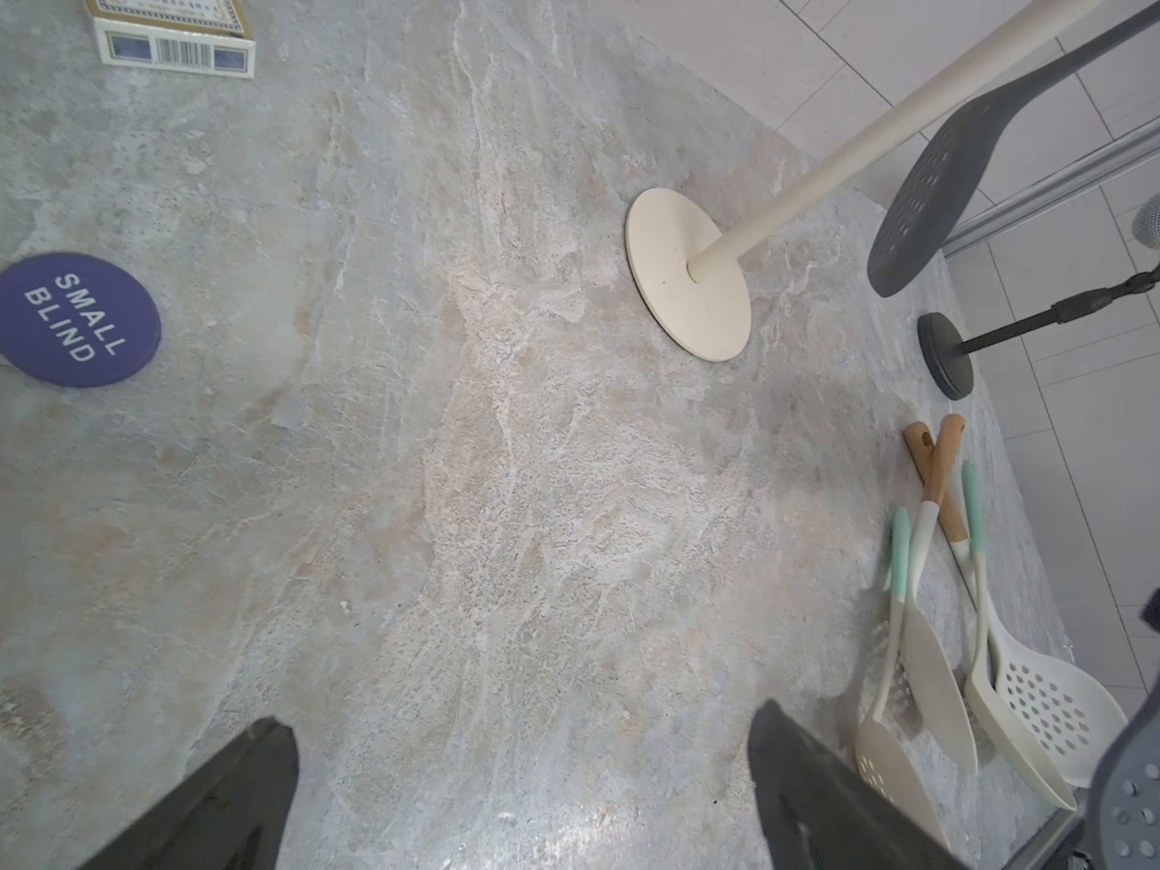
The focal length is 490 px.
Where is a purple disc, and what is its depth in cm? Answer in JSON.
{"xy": [69, 315], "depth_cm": 17.2}
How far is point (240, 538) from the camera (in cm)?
18.4
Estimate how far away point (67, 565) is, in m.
0.157
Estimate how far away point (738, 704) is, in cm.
29.7
